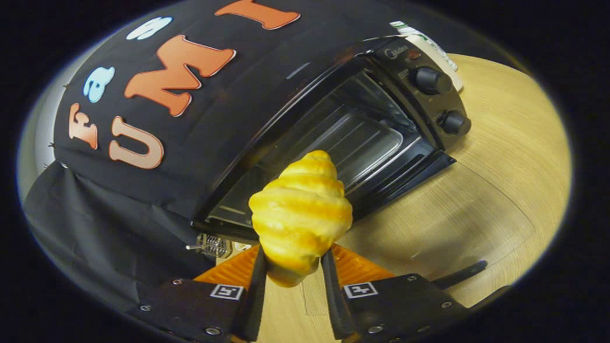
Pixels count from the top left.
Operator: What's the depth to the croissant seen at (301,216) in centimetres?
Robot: 11.5
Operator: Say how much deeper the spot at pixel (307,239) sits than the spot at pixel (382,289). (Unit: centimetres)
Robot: 4.7
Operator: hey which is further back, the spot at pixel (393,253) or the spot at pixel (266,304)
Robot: spot at pixel (266,304)
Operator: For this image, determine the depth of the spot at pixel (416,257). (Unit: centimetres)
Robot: 17.4
